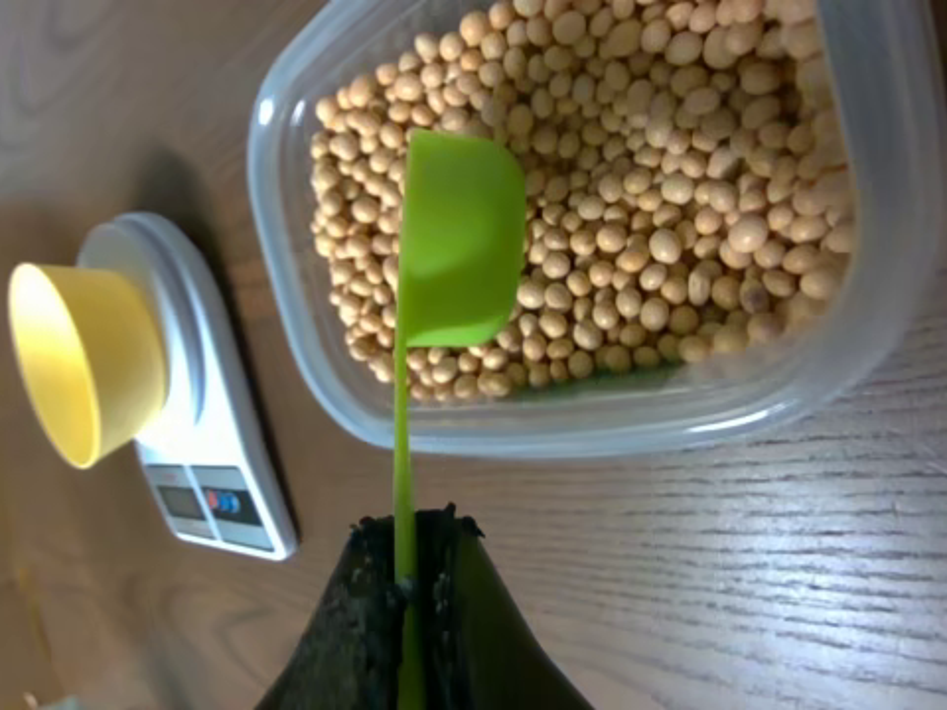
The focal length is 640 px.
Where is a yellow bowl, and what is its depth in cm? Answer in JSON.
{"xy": [79, 316], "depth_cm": 32.0}
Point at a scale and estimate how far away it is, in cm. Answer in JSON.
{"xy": [198, 444], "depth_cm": 38.8}
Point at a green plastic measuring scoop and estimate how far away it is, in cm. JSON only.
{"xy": [462, 237], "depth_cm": 12.9}
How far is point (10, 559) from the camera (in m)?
1.01
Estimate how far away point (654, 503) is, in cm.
20.9
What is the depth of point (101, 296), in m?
0.34
